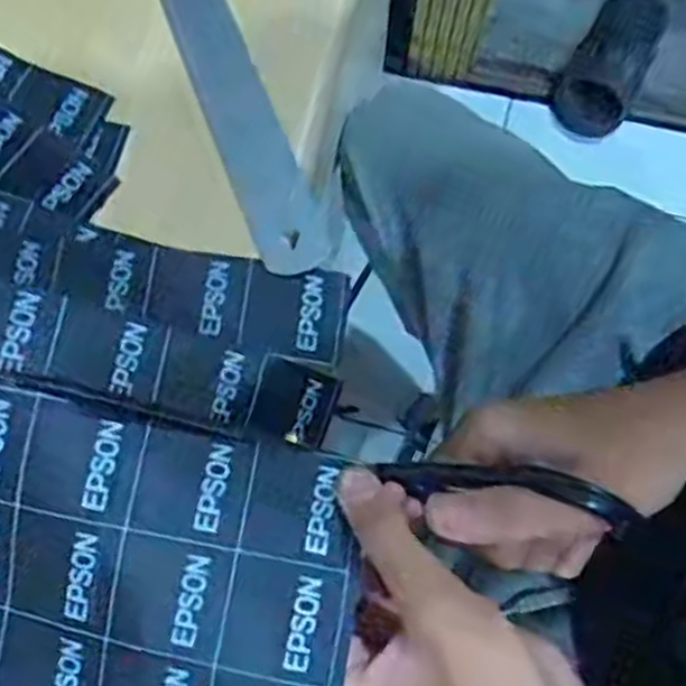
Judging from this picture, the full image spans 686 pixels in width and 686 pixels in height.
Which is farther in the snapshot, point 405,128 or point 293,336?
point 405,128

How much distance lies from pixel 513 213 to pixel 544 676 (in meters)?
0.418

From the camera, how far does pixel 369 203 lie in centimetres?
67.4

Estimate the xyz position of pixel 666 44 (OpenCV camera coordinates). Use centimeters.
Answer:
(46.2, -42.8, 117.8)

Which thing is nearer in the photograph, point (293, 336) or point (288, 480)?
point (288, 480)

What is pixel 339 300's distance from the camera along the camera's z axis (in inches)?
13.08

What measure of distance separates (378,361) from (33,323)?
826 mm

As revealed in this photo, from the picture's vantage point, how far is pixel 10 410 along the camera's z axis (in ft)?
0.916

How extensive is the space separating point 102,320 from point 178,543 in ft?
0.290

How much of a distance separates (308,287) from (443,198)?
1.157ft

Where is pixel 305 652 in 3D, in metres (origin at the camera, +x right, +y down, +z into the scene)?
(-0.013, 0.107, 0.275)

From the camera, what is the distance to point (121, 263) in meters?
0.330

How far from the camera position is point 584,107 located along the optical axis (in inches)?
46.49

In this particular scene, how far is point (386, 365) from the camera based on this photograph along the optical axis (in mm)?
1094

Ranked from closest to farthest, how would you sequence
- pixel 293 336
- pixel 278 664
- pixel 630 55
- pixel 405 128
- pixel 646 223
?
1. pixel 278 664
2. pixel 293 336
3. pixel 646 223
4. pixel 405 128
5. pixel 630 55

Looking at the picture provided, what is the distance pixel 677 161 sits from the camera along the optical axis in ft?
3.833

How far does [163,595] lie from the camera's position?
0.277 m

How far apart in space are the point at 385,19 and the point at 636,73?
1.205 ft

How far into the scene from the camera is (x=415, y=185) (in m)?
0.662

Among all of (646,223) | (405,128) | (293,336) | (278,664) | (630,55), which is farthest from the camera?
(630,55)

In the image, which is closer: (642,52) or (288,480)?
(288,480)

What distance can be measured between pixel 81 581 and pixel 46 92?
0.212 metres

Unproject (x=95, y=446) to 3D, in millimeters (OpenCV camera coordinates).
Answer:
(-88, 37, 281)
